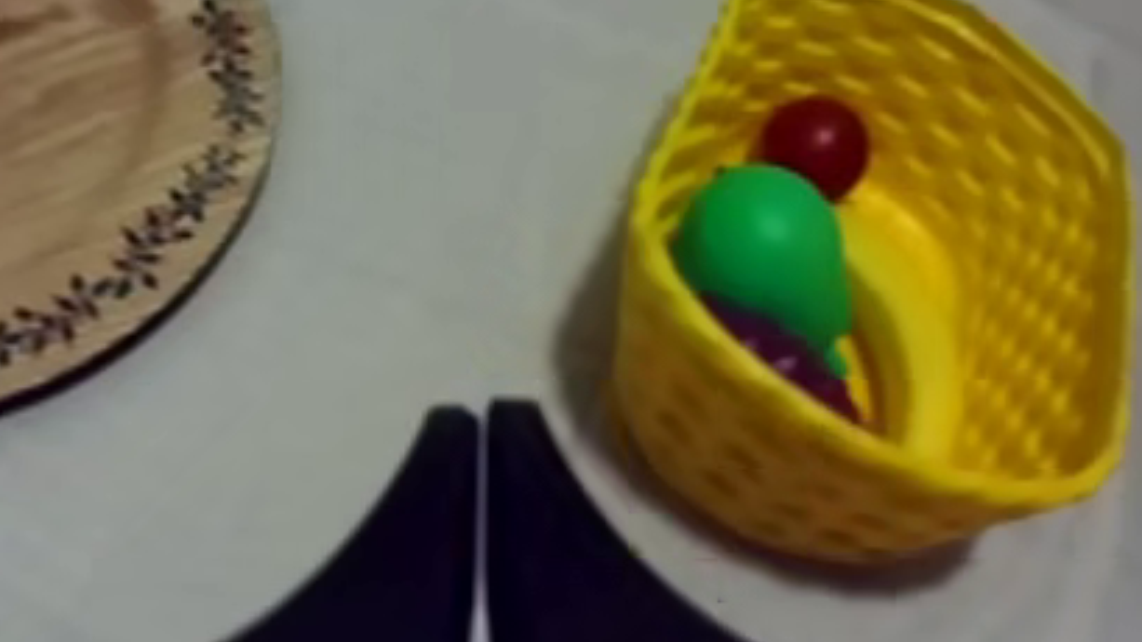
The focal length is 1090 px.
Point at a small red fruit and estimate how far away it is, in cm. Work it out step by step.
Position in the image: (816, 140)
Edges: (774, 115), (863, 167)
Size in the image = sqrt((863 - 774)^2 + (167 - 115)^2) = 103 px
Actual size: about 4.3 cm
Distance = focal length * actual size / size in the image = 1090 * 4.3 / 103 = 45.5 cm
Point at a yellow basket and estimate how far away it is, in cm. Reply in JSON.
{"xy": [987, 216], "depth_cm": 44.4}
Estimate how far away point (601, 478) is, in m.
0.365
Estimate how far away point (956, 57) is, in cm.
42.2
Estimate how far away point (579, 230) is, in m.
0.428
